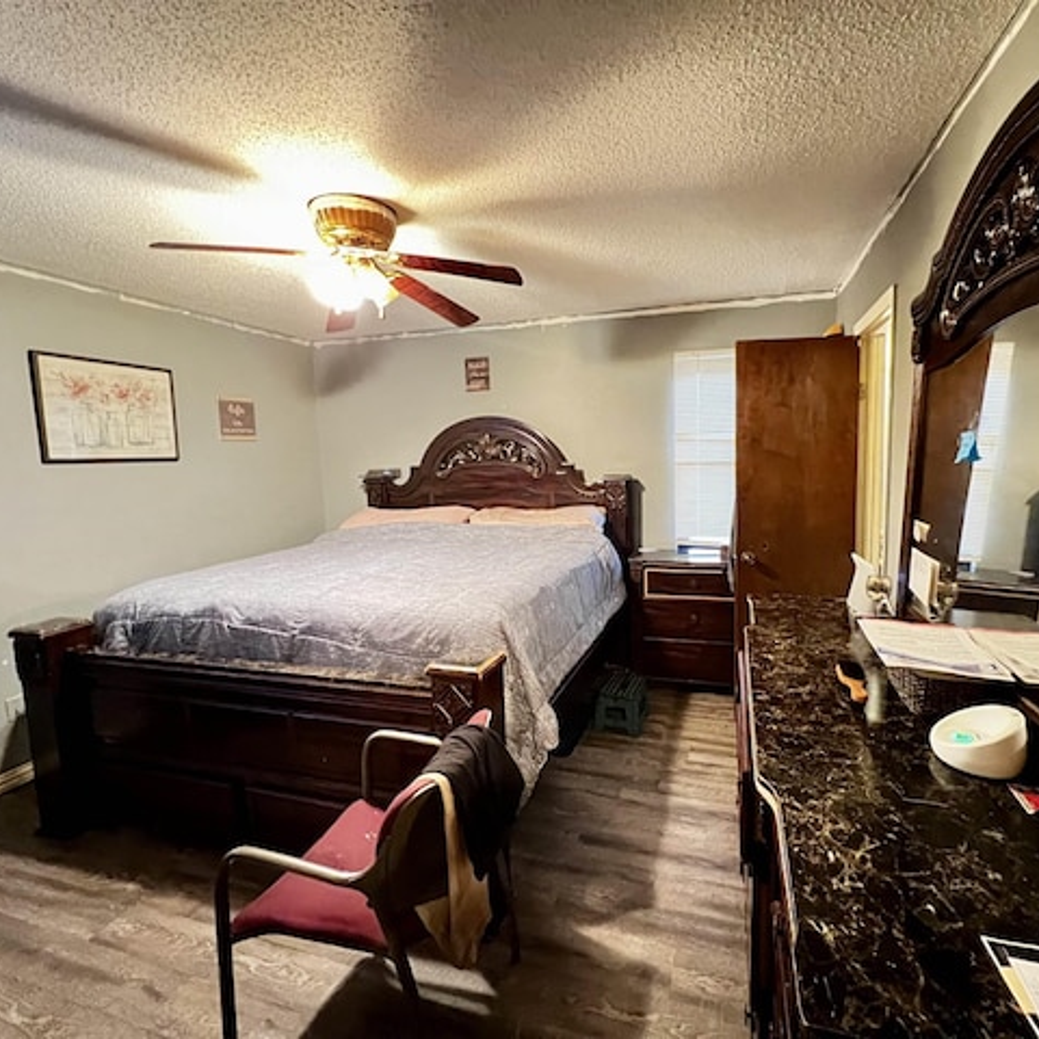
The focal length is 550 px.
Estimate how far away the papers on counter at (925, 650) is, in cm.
118.2
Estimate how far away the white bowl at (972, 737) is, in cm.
92.2
